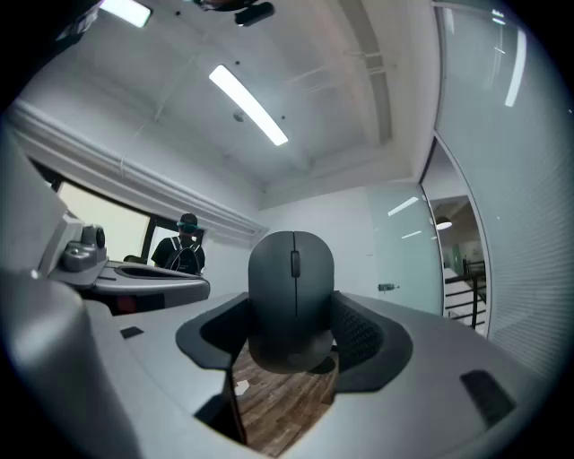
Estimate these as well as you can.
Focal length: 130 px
> Which is farther out, the point at [246, 107] or the point at [265, 229]?
the point at [265, 229]
> The point at [208, 212]: less than 3.4 feet from camera? Answer yes or no.
no
> What distance separates the point at [208, 212] from the point at [306, 174]? Roughly is fine.
~7 feet
> Need the closer of the point at [346, 139] and the point at [355, 236] to the camera.
the point at [355, 236]
> Give me the depth of the point at [306, 174]. Roughly is fine.
~9 feet
